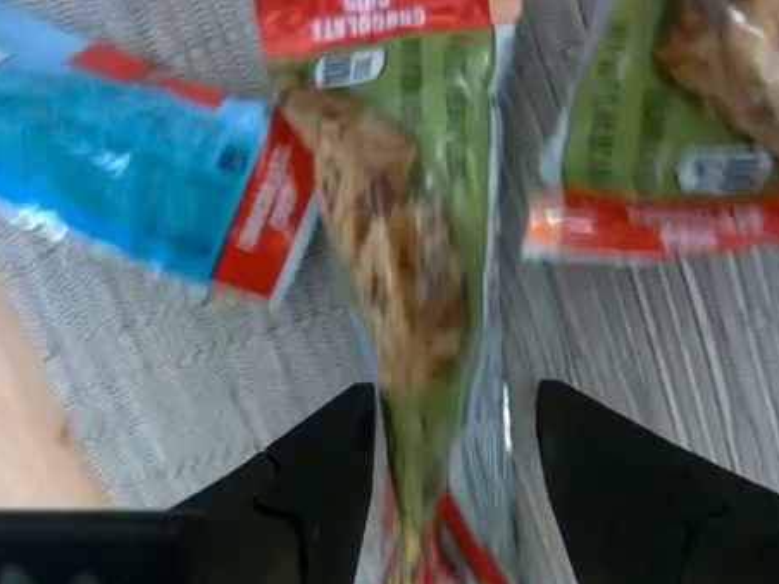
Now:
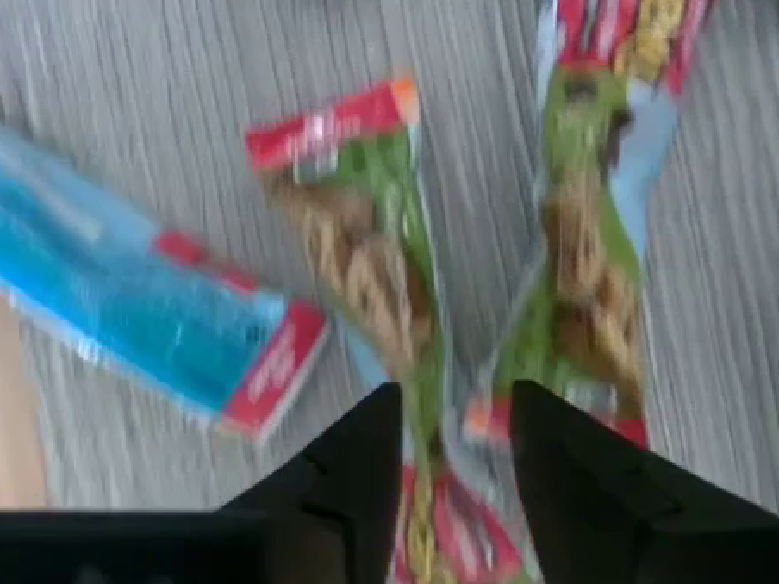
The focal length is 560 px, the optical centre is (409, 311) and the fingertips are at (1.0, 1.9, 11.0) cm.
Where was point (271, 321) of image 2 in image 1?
[249, 141]
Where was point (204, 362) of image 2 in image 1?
[173, 213]
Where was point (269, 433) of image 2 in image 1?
[283, 291]
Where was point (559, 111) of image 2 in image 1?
out of view
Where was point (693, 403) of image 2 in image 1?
out of view
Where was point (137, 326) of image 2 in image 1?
[70, 173]
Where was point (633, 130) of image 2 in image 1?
out of view
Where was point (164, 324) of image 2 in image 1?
[106, 165]
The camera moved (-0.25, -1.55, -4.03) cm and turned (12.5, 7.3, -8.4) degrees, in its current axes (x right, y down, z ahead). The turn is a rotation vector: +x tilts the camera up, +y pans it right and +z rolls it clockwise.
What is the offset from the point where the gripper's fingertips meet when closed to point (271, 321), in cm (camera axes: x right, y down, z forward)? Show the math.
Match in image 1: (249, 141)
Lens distortion: small
With the camera's turn undone = (249, 141) rotated by (-12.5, -7.3, 8.4) degrees = (196, 237)
Disparity in y = 237 - 321 = -84 px
Pixels from centre = 237 - 311 = -74 px
Depth = (focal length * move down - pixels from centre * move ahead) / disparity = (560 * (-1.55) - (-74) * (-4.03)) / (-84) = (-868 - 298.22) / (-84) = -1166.22 / (-84) = 13.9 cm
Right of the camera = (x - centre x) * depth / focal length = (271 - 409) * 13.9 / 560 = -3.4 cm
Down from the camera = (y - centre y) * depth / focal length = (321 - 311) * 13.9 / 560 = 0.2 cm
Offset = (right, down, depth) - fingertips = (-3.4, 0.2, 13.9) - (1.0, 1.9, 11.0) = (-4.4, -1.7, 2.9) cm
Between the fingers? no
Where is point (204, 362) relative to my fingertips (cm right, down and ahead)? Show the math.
Match in image 1: (173, 213)
Lens distortion: small
With the camera's turn undone = (173, 213) rotated by (-12.5, -7.3, 8.4) degrees = (99, 294)
Disparity in x = 99 - 204 = -105 px
Pixels from centre = 99 - 409 = -310 px
Depth = (focal length * move right - pixels from centre * move ahead) / disparity = (560 * (-0.25) - (-310) * (-4.03)) / (-105) = (-140 - 1249.3) / (-105) = -1389.3 / (-105) = 13.2 cm
Right of the camera = (x - centre x) * depth / focal length = (204 - 409) * 13.2 / 560 = -4.8 cm
Down from the camera = (y - centre y) * depth / focal length = (362 - 311) * 13.2 / 560 = 1.2 cm
Offset = (right, down, depth) - fingertips = (-4.8, 1.2, 13.2) - (1.0, 1.9, 11.0) = (-5.8, -0.7, 2.2) cm
Between the fingers? no
